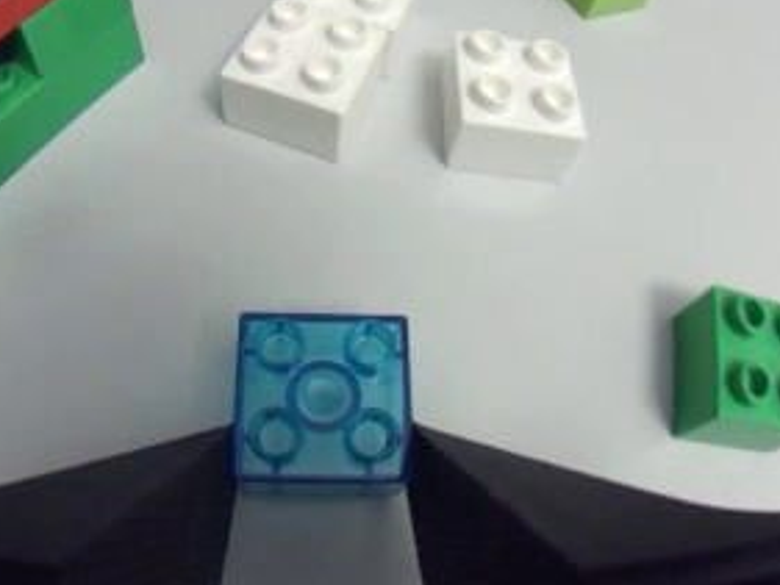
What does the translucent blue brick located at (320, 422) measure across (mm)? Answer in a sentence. From the image, the width of the translucent blue brick located at (320, 422) is estimated at 30mm.
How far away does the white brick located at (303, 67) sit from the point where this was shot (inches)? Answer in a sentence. In this image, the depth of the white brick located at (303, 67) is roughly 5.4in.
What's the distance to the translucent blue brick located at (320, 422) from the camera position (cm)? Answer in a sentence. The distance between the lens and the translucent blue brick located at (320, 422) is 10.6cm.
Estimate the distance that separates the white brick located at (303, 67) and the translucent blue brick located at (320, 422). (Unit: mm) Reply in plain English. Straight-line distance, the white brick located at (303, 67) to the translucent blue brick located at (320, 422): 79mm.
